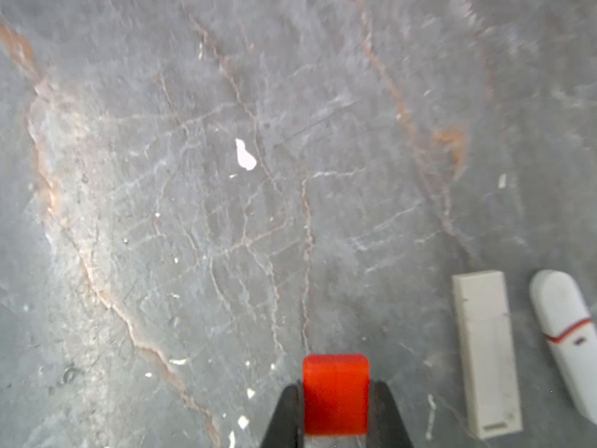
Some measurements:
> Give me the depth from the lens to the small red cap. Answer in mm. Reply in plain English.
Around 90 millimetres.
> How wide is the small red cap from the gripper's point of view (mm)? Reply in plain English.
About 16 millimetres, judging by the image.
